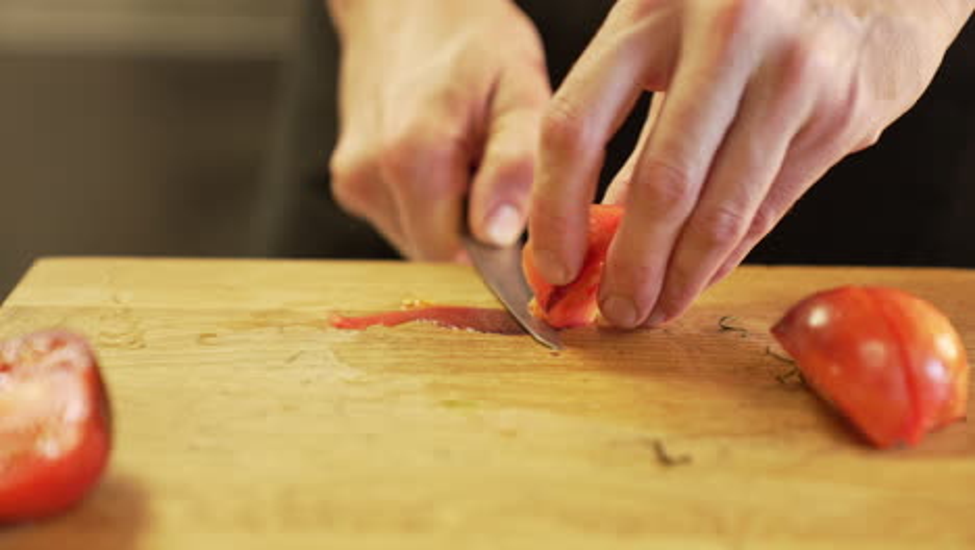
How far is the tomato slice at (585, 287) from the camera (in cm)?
63.5
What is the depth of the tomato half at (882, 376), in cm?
57.5
